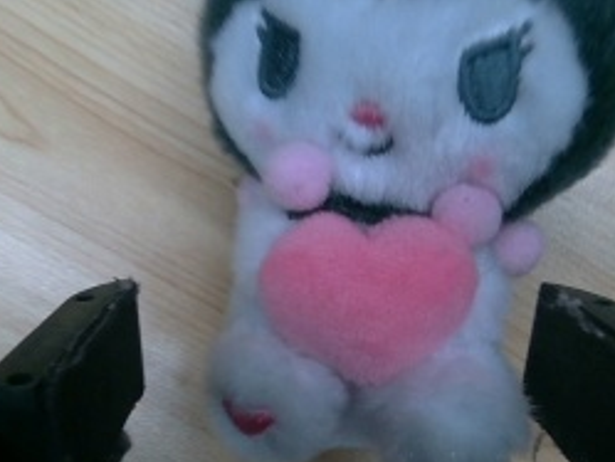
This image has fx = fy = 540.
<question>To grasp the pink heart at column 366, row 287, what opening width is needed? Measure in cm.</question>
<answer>around 2.8 cm</answer>
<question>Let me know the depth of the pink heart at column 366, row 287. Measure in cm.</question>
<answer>around 7.5 cm</answer>
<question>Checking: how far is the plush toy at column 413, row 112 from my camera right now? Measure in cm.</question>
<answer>around 7.4 cm</answer>
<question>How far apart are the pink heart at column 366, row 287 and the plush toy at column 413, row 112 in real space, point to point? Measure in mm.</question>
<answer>around 25 mm</answer>
